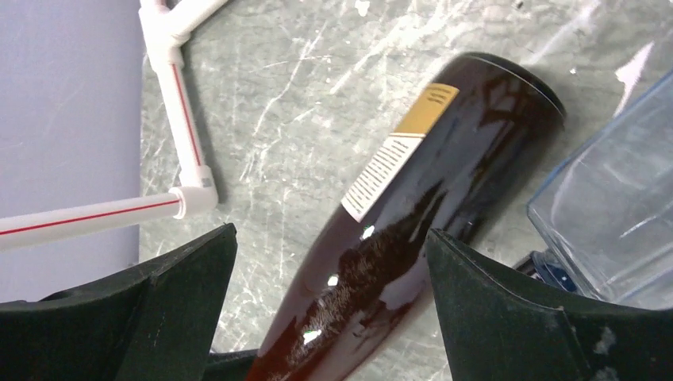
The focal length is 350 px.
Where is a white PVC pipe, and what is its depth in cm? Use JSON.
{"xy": [40, 228], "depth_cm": 25.5}
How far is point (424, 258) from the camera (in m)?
0.159
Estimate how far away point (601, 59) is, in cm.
18.8
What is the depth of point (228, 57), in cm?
35.5
